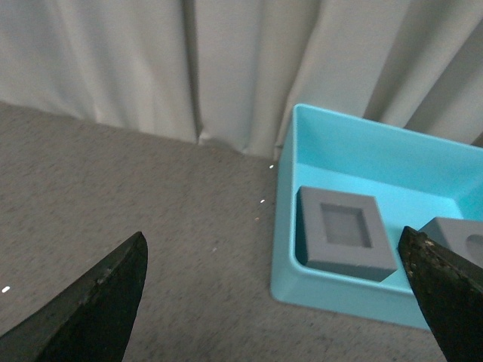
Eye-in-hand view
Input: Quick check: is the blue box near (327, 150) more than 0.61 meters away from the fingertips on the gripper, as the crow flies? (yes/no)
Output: No
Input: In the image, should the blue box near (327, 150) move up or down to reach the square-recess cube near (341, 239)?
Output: Down
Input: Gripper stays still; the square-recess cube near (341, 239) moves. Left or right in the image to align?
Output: Left
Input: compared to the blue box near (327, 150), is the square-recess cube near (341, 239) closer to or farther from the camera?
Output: Closer
